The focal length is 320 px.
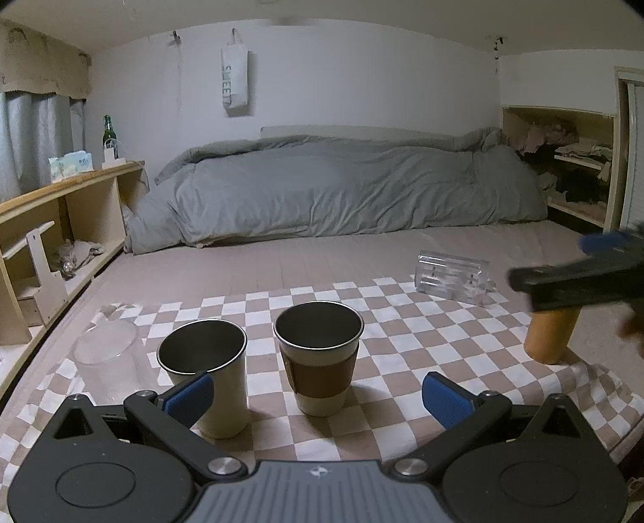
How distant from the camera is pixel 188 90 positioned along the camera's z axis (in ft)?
3.91

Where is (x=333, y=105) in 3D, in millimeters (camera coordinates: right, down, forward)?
(54, -745, 1371)

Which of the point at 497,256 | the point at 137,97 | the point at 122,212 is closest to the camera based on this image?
the point at 497,256

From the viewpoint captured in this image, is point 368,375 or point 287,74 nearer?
point 368,375

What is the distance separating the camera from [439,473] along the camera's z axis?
0.183 feet

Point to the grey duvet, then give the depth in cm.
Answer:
[340, 190], 115.3 cm

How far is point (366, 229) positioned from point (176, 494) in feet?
3.75

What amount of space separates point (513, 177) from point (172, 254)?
1.53m

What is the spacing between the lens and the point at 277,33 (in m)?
1.18

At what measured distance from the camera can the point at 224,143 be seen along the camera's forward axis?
125.7cm

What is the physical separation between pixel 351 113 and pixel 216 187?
762mm

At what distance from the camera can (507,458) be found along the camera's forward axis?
0.05m

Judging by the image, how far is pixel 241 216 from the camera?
3.409 feet

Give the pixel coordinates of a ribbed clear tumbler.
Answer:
[106, 364]

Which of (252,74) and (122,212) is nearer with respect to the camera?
(122,212)

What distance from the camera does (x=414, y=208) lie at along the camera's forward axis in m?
1.20

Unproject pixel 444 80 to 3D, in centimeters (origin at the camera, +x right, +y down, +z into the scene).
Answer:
(64.9, -99.8, 141.0)

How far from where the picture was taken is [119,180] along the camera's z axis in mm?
1220

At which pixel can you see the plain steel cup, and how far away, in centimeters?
(228,392), 24.7 centimeters

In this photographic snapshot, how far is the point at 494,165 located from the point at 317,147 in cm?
89.3

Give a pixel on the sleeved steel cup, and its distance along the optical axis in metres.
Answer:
(318, 355), 0.258 metres
